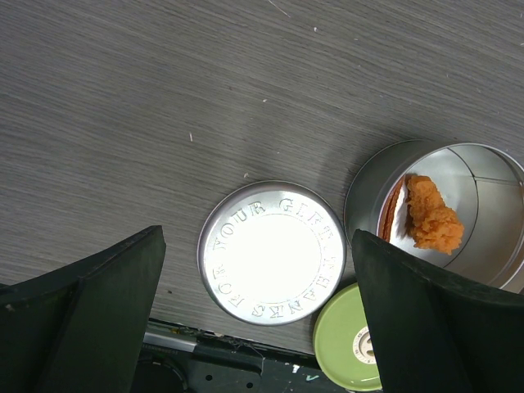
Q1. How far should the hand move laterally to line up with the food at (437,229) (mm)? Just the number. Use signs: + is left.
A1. -150

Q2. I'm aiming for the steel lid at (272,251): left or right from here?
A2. right

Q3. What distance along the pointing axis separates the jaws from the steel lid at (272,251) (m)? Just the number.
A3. 0.059

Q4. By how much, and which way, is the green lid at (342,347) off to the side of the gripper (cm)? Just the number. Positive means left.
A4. -8.0

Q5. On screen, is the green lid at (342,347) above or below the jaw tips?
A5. below

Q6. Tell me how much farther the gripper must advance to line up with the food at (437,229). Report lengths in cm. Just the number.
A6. 6.9

